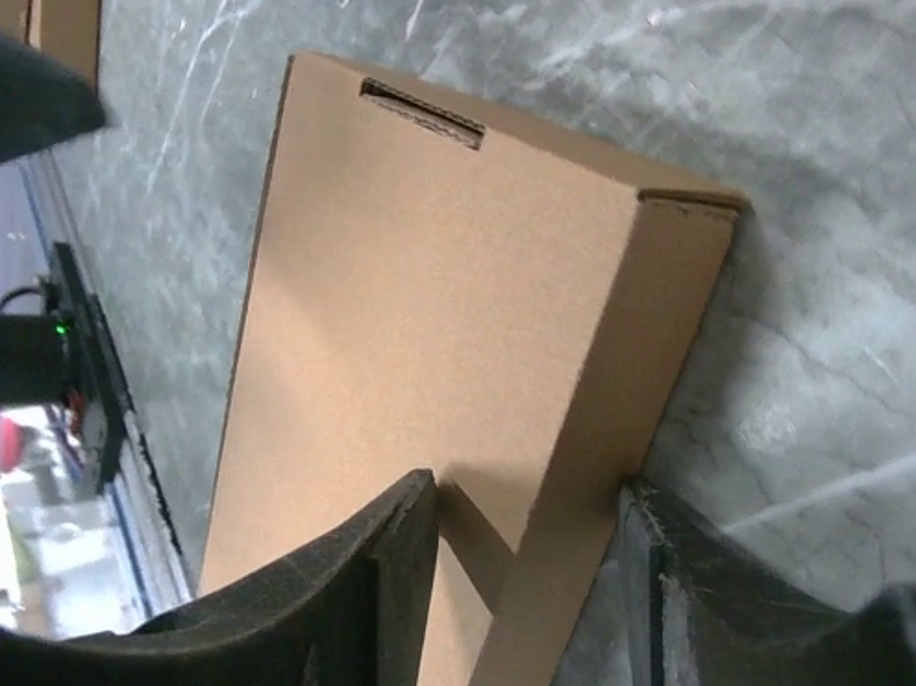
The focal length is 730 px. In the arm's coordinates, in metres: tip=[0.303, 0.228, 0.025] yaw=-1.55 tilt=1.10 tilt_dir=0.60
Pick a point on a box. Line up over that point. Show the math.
Box: at (480, 283)
Going straight down, the gripper lands at: (542, 479)
Gap right in the image ≈ 0.000 m
Gap up in the image ≈ 0.038 m
Image right, in the arm's axes = (cos(yaw), sin(yaw)) = (cos(-1.55), sin(-1.55)) = (0.021, -1.000)
Image up, in the arm's axes = (-sin(yaw), cos(yaw)) = (1.000, 0.021)
Move = gap right × image right + gap up × image up = 0.000 × (0.021, -1.000) + 0.038 × (1.000, 0.021) = (0.038, 0.001) m
Goal = tip + move = (0.303, 0.228) + (0.038, 0.001) = (0.341, 0.229) m
Distance to move = √(0.038² + 0.001²) = 0.038 m
Lined up before the move (within 0.02 m)? 0.038 ≥ 0.02, so no
